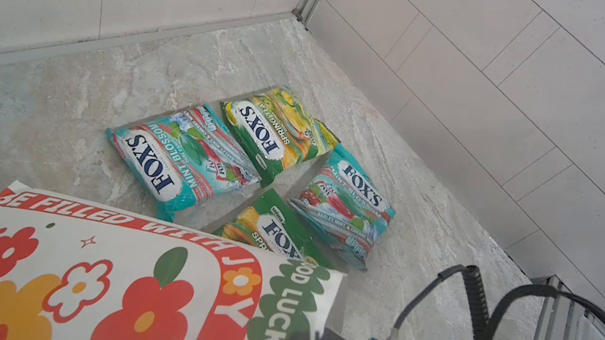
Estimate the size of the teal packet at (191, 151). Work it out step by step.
Real size ≈ 14.5 cm
Edges: (135, 176), (230, 134)
Apparent size = √((230 − 135)² + (176 − 134)²) = 104 px
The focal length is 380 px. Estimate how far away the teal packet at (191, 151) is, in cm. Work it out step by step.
Depth = focal length × real size ÷ apparent size = 380 × 14.5 ÷ 104 = 53.0 cm
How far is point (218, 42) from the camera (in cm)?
66.9
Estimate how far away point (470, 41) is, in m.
0.710
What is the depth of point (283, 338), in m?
0.137
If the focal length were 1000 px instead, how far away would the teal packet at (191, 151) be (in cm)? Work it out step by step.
Depth = focal length × real size ÷ apparent size = 1000 × 14.5 ÷ 104 = 139.4 cm
